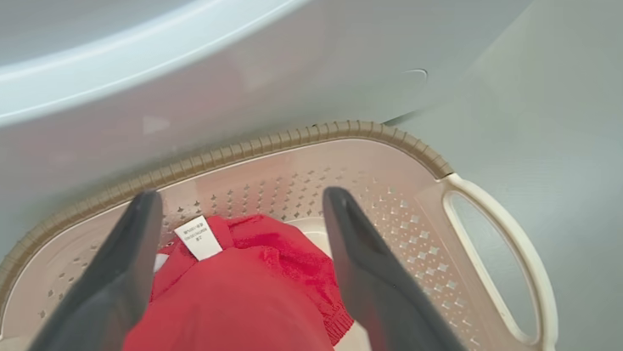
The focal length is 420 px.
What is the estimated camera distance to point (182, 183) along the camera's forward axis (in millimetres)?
224

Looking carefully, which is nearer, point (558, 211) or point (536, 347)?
point (536, 347)

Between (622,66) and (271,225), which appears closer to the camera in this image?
(271,225)

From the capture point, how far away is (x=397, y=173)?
249 mm

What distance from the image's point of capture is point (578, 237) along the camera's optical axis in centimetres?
41.7

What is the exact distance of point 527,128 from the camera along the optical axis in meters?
0.452

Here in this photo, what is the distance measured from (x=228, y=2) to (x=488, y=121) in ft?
1.190

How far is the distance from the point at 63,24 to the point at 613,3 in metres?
0.661

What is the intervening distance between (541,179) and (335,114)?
0.802 ft

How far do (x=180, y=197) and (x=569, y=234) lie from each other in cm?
35.6

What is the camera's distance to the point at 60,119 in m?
0.140

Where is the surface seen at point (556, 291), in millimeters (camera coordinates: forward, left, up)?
(392, -202, -95)

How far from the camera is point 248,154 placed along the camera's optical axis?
0.231 m

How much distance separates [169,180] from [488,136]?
0.333m

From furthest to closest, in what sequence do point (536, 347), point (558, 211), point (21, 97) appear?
point (558, 211), point (536, 347), point (21, 97)

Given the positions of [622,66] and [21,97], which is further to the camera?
[622,66]

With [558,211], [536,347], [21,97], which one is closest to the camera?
[21,97]

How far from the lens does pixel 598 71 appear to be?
1.655 feet

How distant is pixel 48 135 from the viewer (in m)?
0.146

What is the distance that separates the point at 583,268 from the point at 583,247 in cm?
2.0

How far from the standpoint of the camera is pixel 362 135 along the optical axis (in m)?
0.240

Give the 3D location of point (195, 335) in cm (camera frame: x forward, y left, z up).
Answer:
(19.8, 5.5, -7.6)

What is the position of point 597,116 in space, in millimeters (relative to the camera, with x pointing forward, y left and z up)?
(479, -300, 64)
